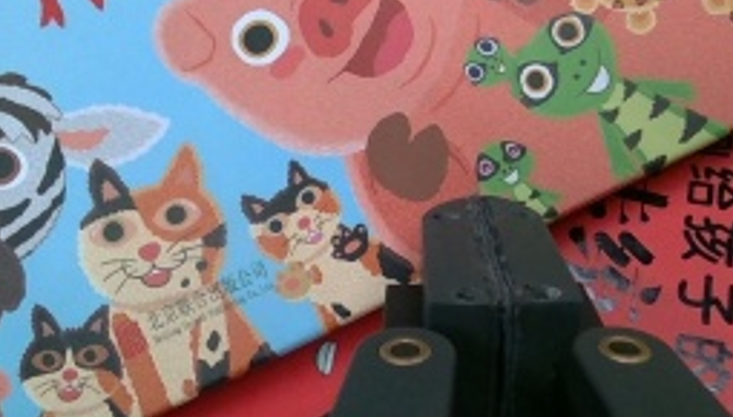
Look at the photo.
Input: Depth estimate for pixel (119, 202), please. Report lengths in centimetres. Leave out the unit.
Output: 9.6
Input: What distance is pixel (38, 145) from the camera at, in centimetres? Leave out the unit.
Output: 9.7
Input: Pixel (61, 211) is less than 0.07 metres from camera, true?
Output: no
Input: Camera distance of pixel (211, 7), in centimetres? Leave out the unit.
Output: 9.8
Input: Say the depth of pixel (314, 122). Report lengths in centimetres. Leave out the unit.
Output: 9.7
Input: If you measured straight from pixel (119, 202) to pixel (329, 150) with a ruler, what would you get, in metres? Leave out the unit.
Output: 0.032
